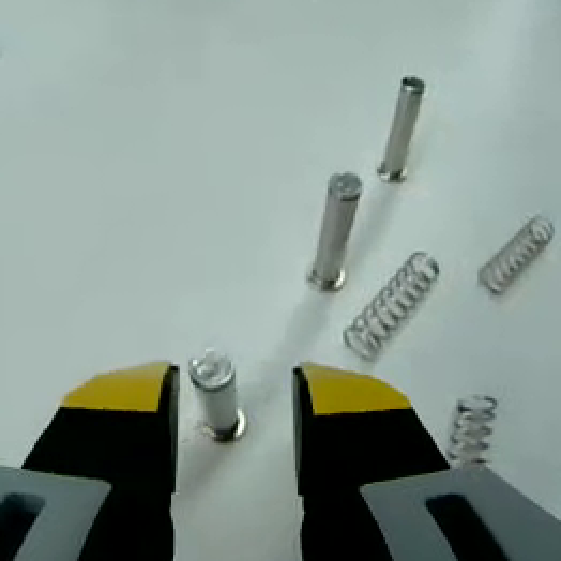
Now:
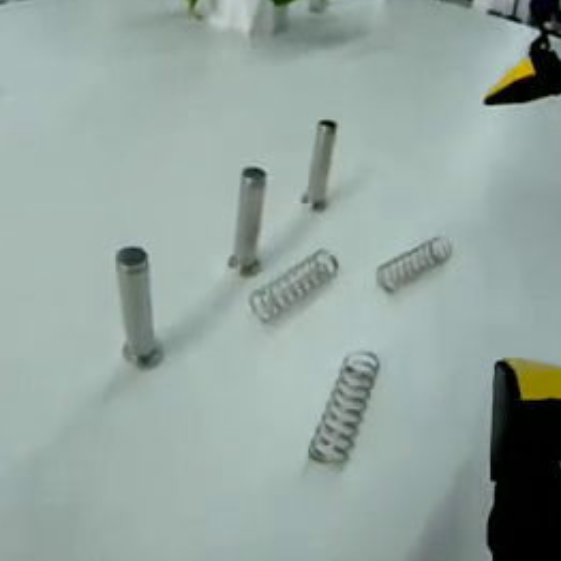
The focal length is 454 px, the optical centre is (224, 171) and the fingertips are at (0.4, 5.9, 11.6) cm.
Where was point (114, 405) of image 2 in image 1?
[200, 492]
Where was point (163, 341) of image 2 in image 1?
[244, 406]
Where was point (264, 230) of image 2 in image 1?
[350, 237]
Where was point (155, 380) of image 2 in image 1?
[241, 456]
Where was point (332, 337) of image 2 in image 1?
[440, 363]
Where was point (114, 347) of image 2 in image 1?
[185, 419]
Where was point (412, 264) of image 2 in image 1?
[515, 255]
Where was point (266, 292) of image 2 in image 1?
[362, 325]
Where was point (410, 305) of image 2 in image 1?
[515, 307]
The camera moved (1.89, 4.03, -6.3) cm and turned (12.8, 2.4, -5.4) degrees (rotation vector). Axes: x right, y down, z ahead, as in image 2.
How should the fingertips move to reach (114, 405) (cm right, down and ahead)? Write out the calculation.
Same point in image 1: (200, 492)
Lens distortion: too large to triangulate
Depth by eye ≈ 16.1 cm
Right of the camera ≈ -4.4 cm
Down from the camera ≈ 9.4 cm
Offset = (right, down, depth) - fingertips = (-4.4, 9.4, 16.1) - (0.4, 5.9, 11.6) = (-4.8, 3.5, 4.5) cm
Is that point where the fingertips would close? no
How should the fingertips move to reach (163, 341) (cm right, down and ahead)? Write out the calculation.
Same point in image 1: (244, 406)
Lens distortion: significant, but it mostly cancels in the depth
Without the rotation = (244, 406) rotated by (-12.8, -2.4, 5.4) degrees = (195, 554)
Parallax in y = 554 - 341 = 213 px
Pixels from centre = 554 - 171 = 383 px
Depth = (focal length * move down - pixels from centre * move ahead) / parallax = (454 * 4.03 - 383 * (-6.3)) / 213 = (1829.62 - (-2412.9)) / 213 = 4242.52 / 213 = 19.9 cm
Right of the camera ≈ -2.8 cm
Down from the camera ≈ 7.9 cm
Offset = (right, down, depth) - fingertips = (-2.8, 7.9, 19.9) - (0.4, 5.9, 11.6) = (-3.2, 2.0, 8.3) cm
Is that point where the fingertips would close? no
